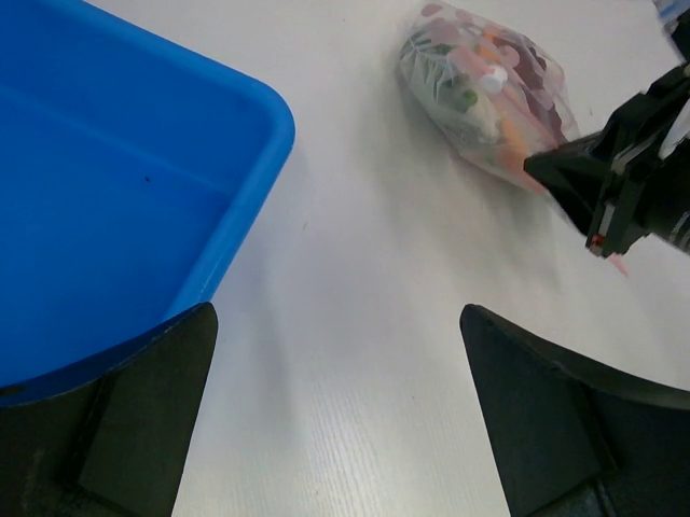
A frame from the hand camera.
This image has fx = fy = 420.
What is the true 3D distance from pixel 613,488 to pixel 424,79? Answer in inches. Answer in JSON.
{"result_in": 17}
what's the gap in depth from pixel 208,433 to pixel 236,266
Answer in inches. Answer in JSON.
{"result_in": 2}
Checking: how far is pixel 613,488 from my camera right now? Answer in inches. Answer in JSON.
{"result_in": 3}
what depth is pixel 315,183 at
Answer in inches. Answer in JSON.
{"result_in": 17}
please estimate depth for pixel 539,65
Answer in inches. Answer in JSON.
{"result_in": 18}
Which is farther away in this picture, pixel 424,79 or pixel 53,246? Answer in JSON.
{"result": "pixel 424,79"}
Estimate, in the real 3D scene, the distance from pixel 315,183 to pixel 53,246. Answer in inches. Answer in JSON.
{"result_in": 9}
